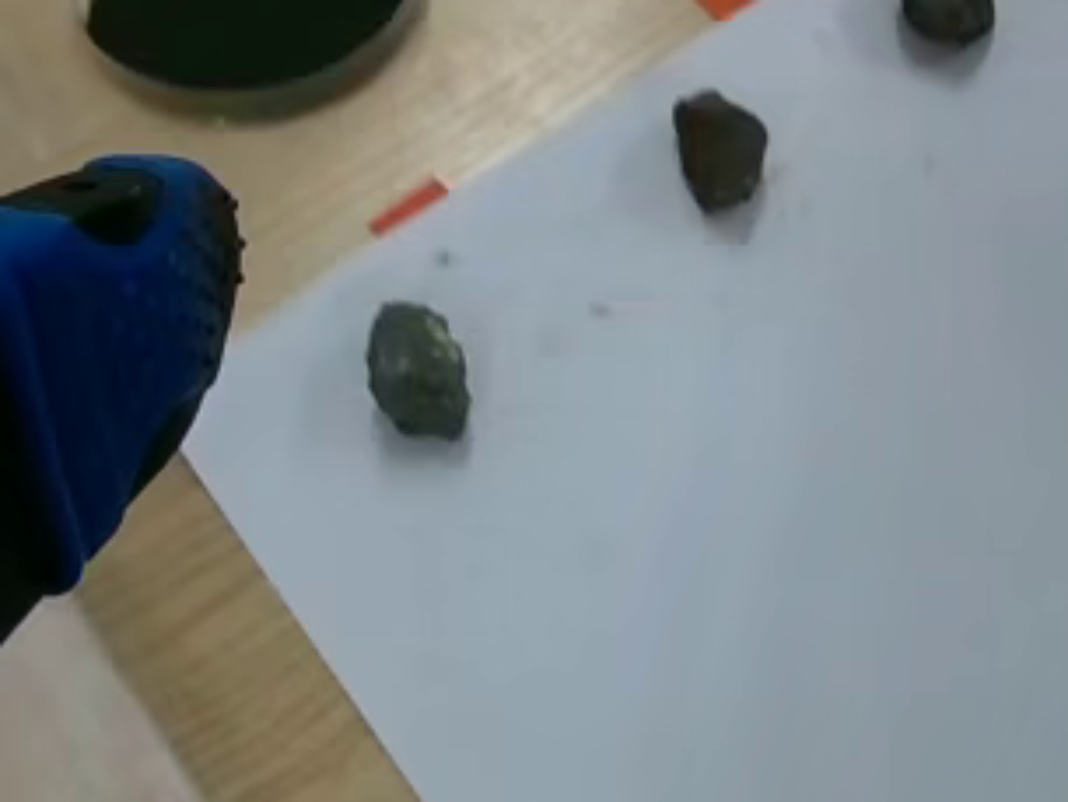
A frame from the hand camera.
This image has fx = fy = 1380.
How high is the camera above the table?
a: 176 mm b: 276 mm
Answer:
b
